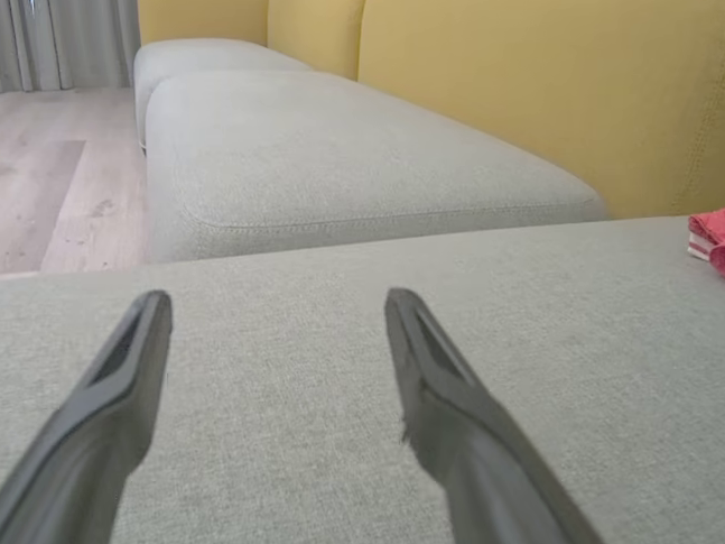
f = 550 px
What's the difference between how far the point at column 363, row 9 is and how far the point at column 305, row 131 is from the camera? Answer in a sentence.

From the camera, the point at column 363, row 9 is more distant than the point at column 305, row 131 by 800 millimeters.

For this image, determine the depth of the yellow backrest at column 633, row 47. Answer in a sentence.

The yellow backrest at column 633, row 47 appears at a camera distance of 738 millimeters.

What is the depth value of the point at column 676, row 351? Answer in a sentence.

The camera sees the point at column 676, row 351 at a depth of 310 millimeters.

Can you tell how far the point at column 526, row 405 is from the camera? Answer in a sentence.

The distance between the lens and the point at column 526, row 405 is 257 millimeters.

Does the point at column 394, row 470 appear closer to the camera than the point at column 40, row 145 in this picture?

yes

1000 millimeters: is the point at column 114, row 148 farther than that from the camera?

yes

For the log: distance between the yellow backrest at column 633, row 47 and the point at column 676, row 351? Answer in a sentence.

The 3D distance between the yellow backrest at column 633, row 47 and the point at column 676, row 351 comes to 566 millimeters.

